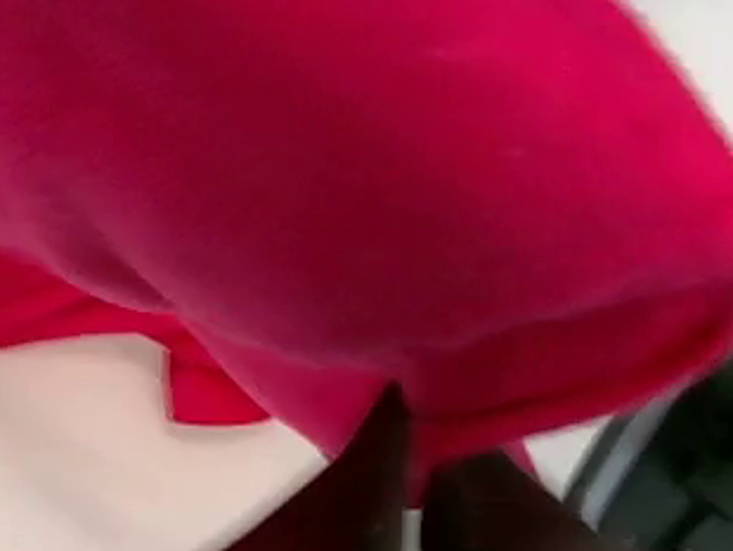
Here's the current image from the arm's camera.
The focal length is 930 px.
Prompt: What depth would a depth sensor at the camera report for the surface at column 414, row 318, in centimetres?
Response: 11.2

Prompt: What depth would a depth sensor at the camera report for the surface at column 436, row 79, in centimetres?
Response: 9.6

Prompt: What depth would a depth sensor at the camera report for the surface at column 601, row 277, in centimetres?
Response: 10.3

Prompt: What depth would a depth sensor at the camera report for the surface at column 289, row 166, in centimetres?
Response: 10.6

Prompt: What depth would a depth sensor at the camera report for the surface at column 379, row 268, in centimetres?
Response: 11.0

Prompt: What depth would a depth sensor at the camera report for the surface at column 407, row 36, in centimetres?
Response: 9.5

